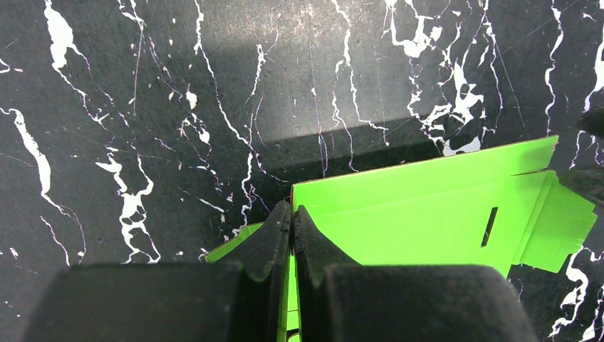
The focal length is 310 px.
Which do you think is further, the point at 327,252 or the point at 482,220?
the point at 482,220

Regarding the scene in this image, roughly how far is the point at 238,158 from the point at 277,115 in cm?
3.5

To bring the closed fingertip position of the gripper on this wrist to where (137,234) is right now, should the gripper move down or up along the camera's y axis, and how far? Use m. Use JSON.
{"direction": "down", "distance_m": 0.021}

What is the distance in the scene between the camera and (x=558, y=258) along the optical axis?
197mm

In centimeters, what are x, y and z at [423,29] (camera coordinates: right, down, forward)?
(7.4, -8.4, 17.7)

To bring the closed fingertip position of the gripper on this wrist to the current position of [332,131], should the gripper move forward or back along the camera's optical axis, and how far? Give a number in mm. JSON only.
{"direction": "forward", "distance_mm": 41}

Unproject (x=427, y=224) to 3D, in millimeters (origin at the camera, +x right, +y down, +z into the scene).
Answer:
(80, 30, 186)

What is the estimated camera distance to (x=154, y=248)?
0.20 metres

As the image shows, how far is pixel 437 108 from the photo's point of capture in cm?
19.5

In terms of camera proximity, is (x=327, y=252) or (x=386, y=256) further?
(x=386, y=256)

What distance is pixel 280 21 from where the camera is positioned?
0.17 metres

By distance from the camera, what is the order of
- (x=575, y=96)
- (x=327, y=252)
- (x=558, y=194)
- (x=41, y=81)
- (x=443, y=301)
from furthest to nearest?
1. (x=575, y=96)
2. (x=558, y=194)
3. (x=41, y=81)
4. (x=327, y=252)
5. (x=443, y=301)

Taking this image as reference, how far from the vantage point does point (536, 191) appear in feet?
0.60

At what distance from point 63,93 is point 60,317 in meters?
0.17

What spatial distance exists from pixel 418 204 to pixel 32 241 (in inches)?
9.22

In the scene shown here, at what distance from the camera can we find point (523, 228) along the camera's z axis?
20.2 cm

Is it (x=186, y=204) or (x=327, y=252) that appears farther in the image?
(x=186, y=204)

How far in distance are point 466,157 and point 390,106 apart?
5.3cm

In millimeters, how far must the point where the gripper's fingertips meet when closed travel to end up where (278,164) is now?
50

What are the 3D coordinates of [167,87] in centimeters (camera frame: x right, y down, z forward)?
(-7.1, -4.7, 16.8)

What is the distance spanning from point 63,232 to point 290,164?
0.482 ft

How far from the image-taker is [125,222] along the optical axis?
0.19 meters

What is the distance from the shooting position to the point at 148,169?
182 mm

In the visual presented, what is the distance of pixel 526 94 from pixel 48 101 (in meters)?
0.29

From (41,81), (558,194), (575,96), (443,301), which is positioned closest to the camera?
(443,301)

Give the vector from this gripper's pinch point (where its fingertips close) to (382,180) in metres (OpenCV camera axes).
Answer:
(0.048, -0.014, 0.013)

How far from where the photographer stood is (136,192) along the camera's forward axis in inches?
7.32
